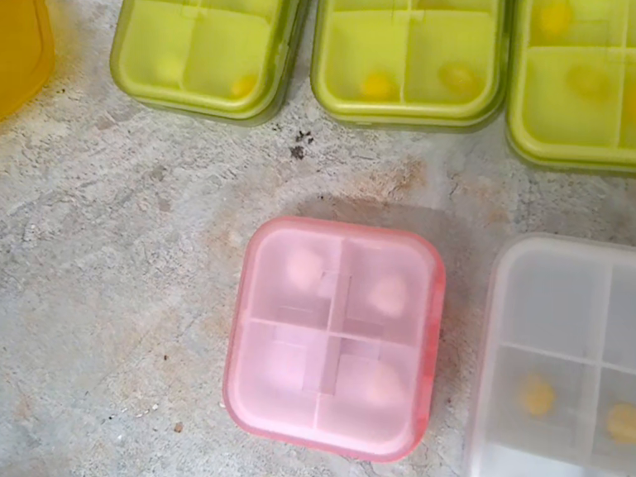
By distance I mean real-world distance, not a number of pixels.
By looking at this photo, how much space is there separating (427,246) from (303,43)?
9.7 cm

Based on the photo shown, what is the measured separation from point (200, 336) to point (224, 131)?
0.08 meters

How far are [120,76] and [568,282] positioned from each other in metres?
0.18

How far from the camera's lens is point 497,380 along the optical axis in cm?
17.5

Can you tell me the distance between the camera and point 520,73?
0.18 meters

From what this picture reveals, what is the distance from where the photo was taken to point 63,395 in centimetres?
23.9

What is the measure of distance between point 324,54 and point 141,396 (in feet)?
0.47

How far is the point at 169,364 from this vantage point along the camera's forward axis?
0.23m

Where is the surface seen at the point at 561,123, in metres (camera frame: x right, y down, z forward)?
(0.081, -0.036, 0.178)

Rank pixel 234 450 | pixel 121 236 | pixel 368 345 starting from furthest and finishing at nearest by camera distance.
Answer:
pixel 121 236 > pixel 234 450 > pixel 368 345

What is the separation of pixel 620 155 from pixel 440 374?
93mm

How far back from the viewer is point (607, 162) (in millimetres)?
174

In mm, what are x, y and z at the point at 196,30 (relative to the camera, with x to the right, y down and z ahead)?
(-47, -76, 220)

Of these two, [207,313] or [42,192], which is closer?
[207,313]

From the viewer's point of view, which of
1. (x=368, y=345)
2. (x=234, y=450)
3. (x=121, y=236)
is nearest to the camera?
(x=368, y=345)

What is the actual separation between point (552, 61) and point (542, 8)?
0.02 metres

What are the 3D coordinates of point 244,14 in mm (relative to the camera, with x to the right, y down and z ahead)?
(-28, -81, 215)

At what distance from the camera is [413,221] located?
20.8cm

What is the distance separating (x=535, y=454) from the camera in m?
0.17

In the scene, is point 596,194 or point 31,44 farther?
point 31,44

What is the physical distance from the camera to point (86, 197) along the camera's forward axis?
0.25m

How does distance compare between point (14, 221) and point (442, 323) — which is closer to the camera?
point (442, 323)

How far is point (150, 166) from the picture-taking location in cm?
24.2
